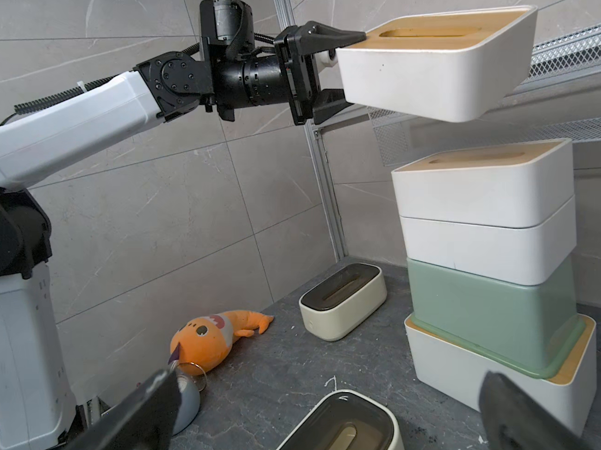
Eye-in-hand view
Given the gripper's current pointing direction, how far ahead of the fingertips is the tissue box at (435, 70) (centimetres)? 22 centimetres
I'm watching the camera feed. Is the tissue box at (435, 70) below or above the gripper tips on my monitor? above
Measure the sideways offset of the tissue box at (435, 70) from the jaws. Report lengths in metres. right: 0.08 metres
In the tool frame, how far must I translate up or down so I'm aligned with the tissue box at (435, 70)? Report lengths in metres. up: 0.07 metres
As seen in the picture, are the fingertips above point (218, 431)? yes
